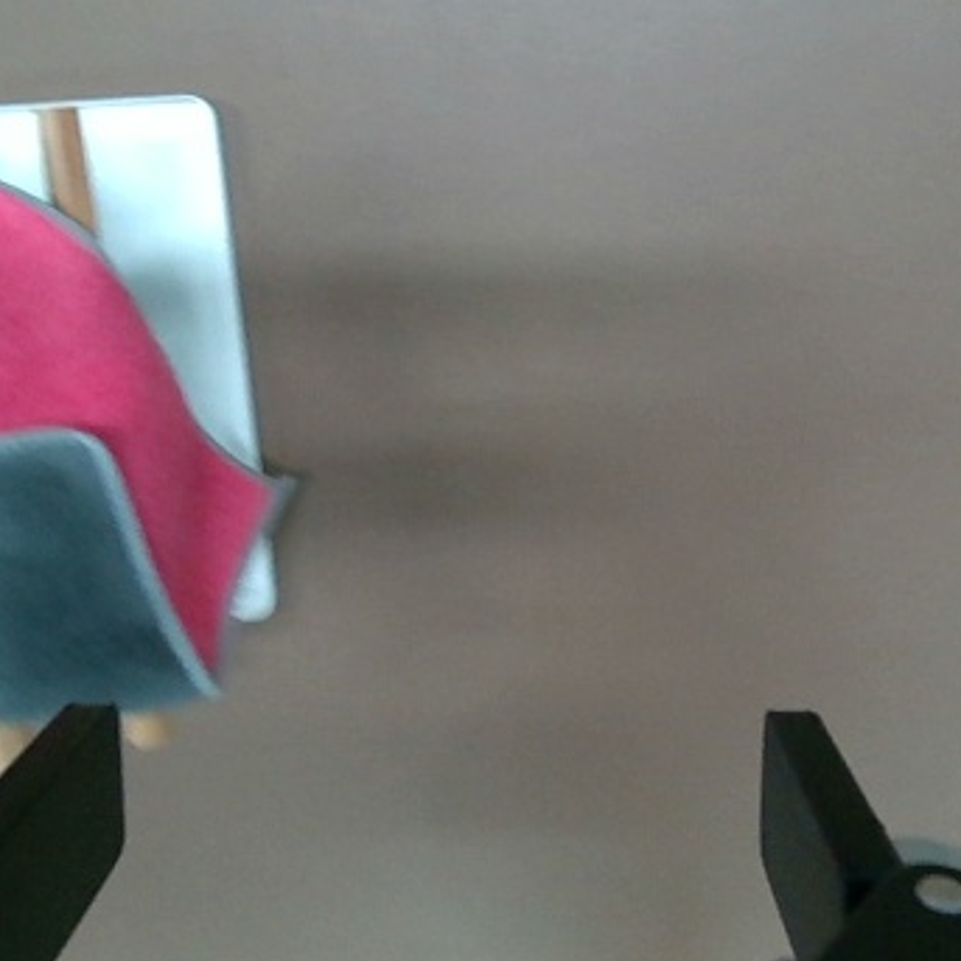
(1) Gripper fingertips to the white tray @ (186, 236), straight line: more than 20 centimeters?
Options: Yes | No
Solution: Yes
(2) Should the cloth @ (46, 449) go down or up in the frame in order to reach the white tray @ (186, 236)?
Options: up | down
Solution: up
(3) If the gripper heads right from where it is now, is it moving away from the cloth @ (46, 449)?
Options: No | Yes
Solution: Yes
